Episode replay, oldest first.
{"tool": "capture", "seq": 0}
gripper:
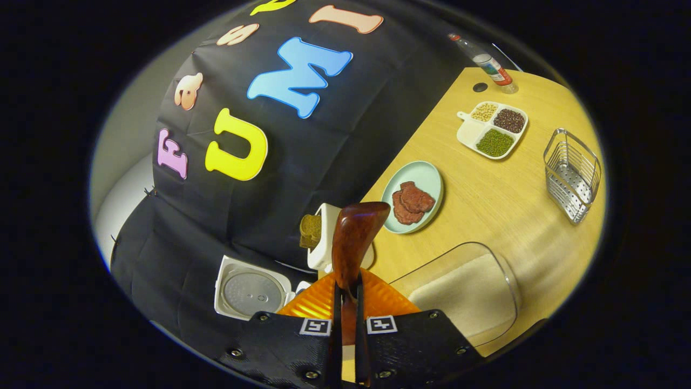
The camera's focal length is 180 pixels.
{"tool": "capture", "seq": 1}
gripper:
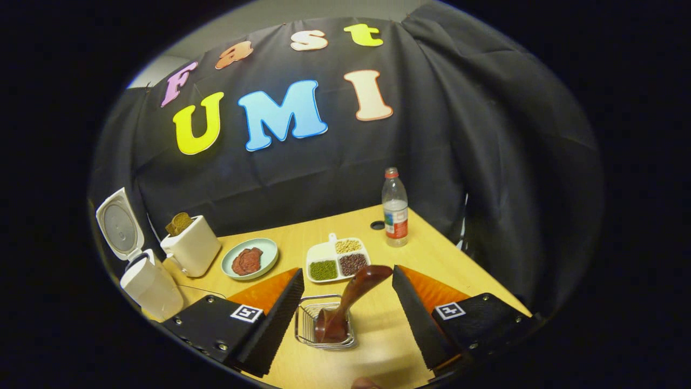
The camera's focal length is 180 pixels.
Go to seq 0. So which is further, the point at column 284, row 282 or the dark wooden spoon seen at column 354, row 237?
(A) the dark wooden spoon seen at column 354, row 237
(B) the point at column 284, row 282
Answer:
B
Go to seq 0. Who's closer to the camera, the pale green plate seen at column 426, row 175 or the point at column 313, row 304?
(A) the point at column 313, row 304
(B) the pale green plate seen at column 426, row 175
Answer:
A
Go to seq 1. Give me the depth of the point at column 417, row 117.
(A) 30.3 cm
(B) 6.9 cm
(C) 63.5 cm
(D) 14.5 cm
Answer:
C
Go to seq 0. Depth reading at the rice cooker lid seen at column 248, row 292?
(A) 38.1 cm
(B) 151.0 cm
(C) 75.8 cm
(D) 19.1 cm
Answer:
A
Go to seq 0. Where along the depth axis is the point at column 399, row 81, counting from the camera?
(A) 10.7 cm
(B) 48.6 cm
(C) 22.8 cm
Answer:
B
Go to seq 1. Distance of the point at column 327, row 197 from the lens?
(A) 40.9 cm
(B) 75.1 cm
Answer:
B
